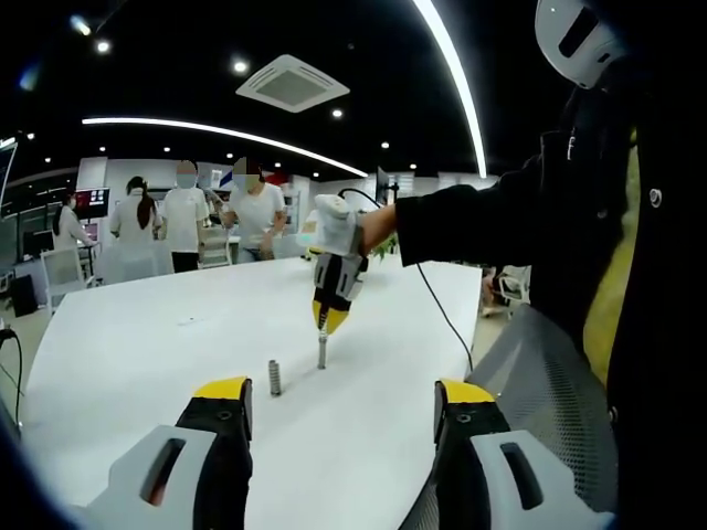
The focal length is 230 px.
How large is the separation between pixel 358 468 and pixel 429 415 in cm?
13.2

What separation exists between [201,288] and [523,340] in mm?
952

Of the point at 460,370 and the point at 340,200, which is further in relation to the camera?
the point at 460,370

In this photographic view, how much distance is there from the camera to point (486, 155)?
3.713 metres

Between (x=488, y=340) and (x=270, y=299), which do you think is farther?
(x=488, y=340)

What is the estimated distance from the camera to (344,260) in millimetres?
338

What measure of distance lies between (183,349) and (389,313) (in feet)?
1.798

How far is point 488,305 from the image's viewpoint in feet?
9.522

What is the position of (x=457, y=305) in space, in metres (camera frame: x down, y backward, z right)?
(0.110, -0.761, 0.393)

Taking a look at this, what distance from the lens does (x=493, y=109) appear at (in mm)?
2164

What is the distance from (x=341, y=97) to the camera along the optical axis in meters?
2.667

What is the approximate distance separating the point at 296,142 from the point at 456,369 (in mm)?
5187

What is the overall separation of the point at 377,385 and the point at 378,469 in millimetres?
162

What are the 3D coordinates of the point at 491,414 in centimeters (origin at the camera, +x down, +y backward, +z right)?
(5.6, -6.8, 5.7)

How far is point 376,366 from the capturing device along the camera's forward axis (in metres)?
0.398

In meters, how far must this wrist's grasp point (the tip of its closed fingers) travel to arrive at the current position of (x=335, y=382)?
0.257

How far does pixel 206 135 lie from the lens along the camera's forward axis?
3632 mm

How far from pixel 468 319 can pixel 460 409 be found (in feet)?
2.115

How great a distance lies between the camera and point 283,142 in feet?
13.442

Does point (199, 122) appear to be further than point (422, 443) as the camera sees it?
Yes

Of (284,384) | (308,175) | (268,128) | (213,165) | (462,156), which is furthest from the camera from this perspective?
(308,175)

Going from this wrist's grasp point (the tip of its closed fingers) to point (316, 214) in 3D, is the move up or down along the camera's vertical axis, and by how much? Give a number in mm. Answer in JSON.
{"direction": "up", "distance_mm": 136}

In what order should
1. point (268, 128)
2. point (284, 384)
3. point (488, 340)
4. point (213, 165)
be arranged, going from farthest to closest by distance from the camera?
point (213, 165) → point (268, 128) → point (488, 340) → point (284, 384)

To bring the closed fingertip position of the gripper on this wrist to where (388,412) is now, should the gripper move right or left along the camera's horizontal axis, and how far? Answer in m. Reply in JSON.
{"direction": "right", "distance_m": 0.053}

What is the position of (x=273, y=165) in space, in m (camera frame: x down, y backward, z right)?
(-3.122, -5.902, -2.117)

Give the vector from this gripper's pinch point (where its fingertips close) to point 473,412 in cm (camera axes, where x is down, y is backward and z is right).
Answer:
(-0.3, 4.4, 4.7)

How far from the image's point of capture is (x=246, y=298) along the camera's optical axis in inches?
27.73
